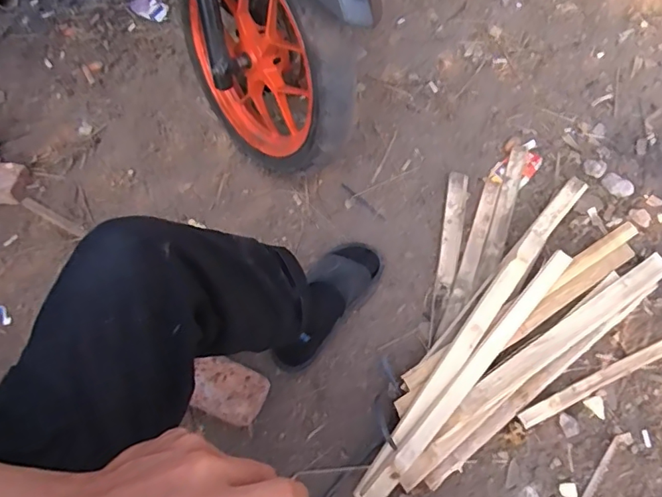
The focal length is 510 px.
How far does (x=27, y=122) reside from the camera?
1264mm

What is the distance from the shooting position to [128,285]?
43.0 cm

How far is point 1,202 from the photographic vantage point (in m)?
1.15

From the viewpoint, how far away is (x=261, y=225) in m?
1.06

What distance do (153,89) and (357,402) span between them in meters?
0.91

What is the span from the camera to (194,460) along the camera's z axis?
315mm

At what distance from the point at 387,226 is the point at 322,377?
32.1 cm

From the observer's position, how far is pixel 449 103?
1152 mm

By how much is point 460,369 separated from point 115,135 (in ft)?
3.12

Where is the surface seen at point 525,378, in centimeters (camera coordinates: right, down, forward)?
(32.0, 21.2, 85.3)

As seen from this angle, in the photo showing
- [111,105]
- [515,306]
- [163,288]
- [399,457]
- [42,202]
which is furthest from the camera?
[111,105]

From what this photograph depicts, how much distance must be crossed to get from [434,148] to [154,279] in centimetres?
79.9

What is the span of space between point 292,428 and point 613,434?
0.51 meters

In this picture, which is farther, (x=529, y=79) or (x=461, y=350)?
(x=529, y=79)

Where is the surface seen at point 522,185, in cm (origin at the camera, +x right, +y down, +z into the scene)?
(39.0, -13.0, 103.0)

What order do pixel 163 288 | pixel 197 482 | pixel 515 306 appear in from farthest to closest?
pixel 515 306, pixel 163 288, pixel 197 482

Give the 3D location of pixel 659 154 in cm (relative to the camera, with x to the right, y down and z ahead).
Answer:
(68.4, -19.6, 104.1)

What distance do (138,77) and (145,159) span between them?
26.3cm

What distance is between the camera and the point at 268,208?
3.532 feet

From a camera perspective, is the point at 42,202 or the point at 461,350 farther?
the point at 42,202

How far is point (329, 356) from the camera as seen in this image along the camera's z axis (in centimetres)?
93.6

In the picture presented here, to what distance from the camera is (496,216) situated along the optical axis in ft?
3.29

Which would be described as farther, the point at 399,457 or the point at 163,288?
the point at 399,457
